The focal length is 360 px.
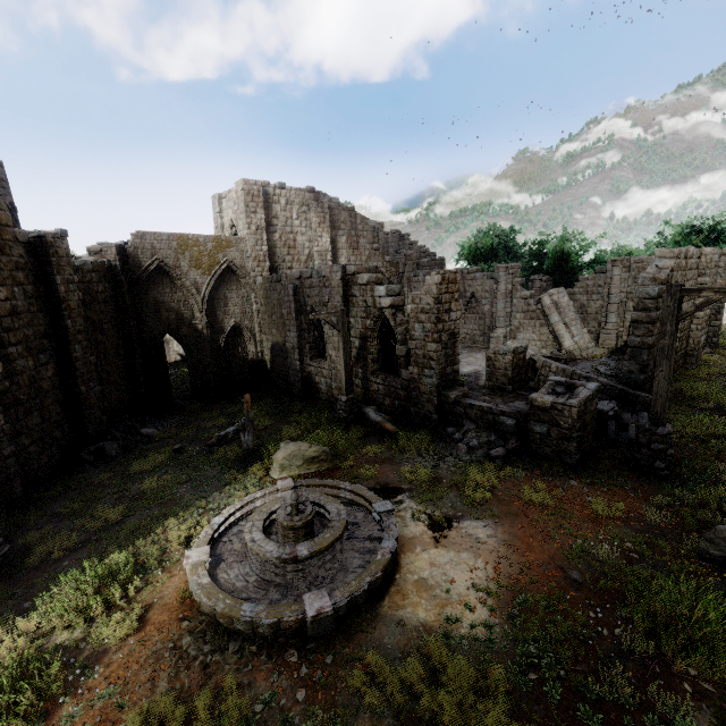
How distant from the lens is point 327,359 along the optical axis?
62.2 ft

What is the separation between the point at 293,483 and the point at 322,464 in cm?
207

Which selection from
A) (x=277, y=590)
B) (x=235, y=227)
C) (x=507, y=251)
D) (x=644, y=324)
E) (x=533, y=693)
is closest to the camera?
(x=533, y=693)

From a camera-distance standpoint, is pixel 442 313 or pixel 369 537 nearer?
pixel 369 537

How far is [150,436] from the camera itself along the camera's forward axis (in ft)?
53.1

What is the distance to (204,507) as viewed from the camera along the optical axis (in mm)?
9812

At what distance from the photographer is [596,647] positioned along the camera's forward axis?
207 inches

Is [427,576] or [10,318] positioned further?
[10,318]

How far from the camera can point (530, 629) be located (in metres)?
5.56

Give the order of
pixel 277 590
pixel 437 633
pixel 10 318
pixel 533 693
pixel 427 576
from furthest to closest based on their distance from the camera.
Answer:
pixel 10 318, pixel 427 576, pixel 277 590, pixel 437 633, pixel 533 693

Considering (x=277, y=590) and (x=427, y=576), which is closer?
(x=277, y=590)

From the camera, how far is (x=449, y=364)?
43.9 ft

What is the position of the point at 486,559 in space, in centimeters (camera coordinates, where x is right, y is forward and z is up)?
(236, 696, -378)

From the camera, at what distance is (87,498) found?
36.5 feet

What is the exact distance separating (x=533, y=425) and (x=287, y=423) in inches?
394

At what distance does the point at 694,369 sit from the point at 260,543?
21.6 meters

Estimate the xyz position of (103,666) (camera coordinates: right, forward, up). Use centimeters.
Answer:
(-397, 556, -465)

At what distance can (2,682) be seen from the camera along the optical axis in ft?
16.4

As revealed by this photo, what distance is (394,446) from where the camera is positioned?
38.1 ft

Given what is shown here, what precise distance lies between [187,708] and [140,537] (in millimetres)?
4622

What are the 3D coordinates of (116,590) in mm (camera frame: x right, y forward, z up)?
(-4729, 6957, -4359)

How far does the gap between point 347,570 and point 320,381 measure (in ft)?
45.1

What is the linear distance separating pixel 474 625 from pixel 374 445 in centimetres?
678
